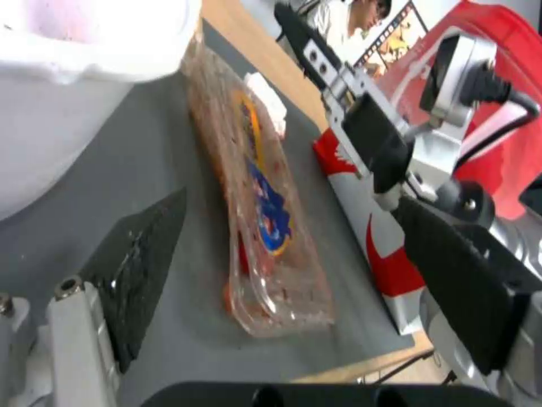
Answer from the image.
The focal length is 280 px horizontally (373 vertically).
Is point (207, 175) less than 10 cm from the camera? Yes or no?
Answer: No.
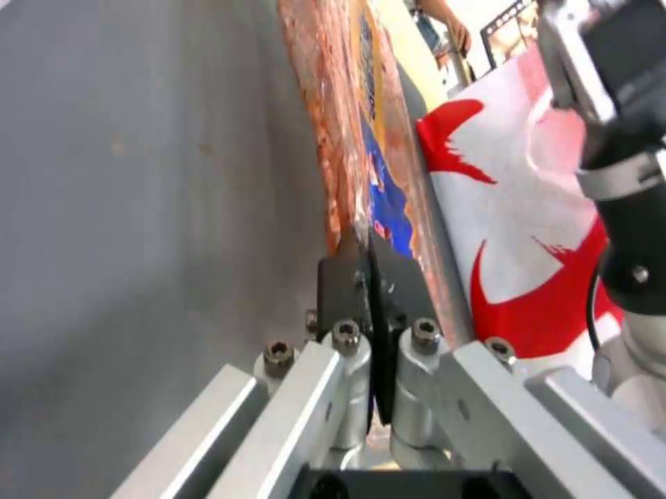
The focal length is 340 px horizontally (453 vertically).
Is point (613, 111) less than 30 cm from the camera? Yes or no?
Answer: Yes.
